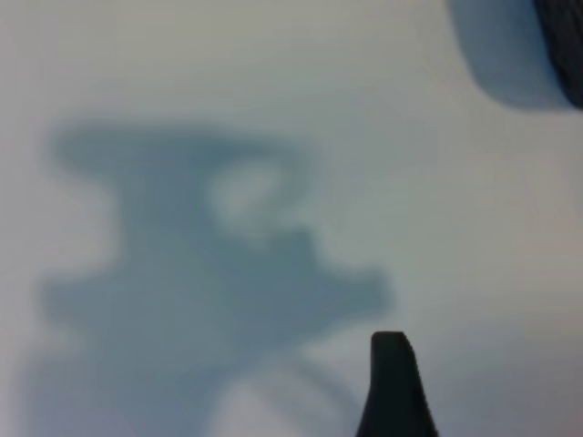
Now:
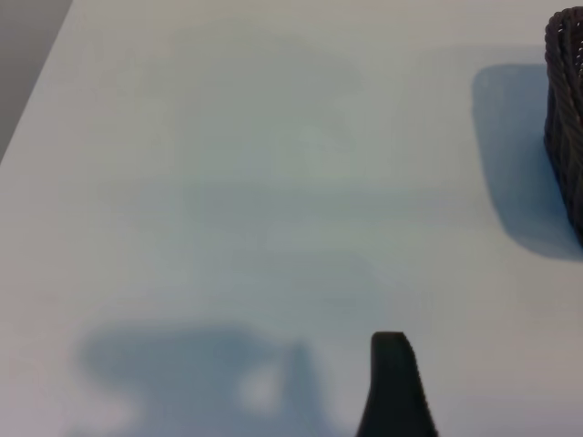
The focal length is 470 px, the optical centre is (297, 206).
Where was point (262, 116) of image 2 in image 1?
out of view
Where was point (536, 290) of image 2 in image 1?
[518, 171]
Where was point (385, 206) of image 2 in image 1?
[338, 88]
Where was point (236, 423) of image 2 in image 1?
[199, 376]
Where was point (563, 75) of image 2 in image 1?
out of view
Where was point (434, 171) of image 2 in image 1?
[396, 30]
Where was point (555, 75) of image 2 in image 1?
out of view
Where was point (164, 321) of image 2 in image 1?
[94, 278]
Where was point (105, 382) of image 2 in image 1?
[42, 358]
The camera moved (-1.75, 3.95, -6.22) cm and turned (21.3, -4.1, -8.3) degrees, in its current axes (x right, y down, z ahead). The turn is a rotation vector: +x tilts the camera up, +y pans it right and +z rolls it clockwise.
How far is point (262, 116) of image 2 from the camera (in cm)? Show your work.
Same point in image 1: out of view, so can't triangulate
Depth by eye ≈ 37.9 cm
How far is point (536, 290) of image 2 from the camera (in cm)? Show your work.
Same point in image 1: (518, 171)
Lens distortion: small
Corrected for the turn = (518, 171) rotated by (-21.3, 4.1, 8.3) degrees = (565, 391)
Parallax in y = 391 − 290 = 101 px
Pixels from centre = 391 − 206 = 185 px
Depth = (focal length × move down − pixels from centre × move ahead) ÷ parallax = (470 × 3.95 − 185 × (-6.22)) ÷ 101 = (1856.5 − (-1150.7)) ÷ 101 = 3007.2 ÷ 101 = 29.8 cm
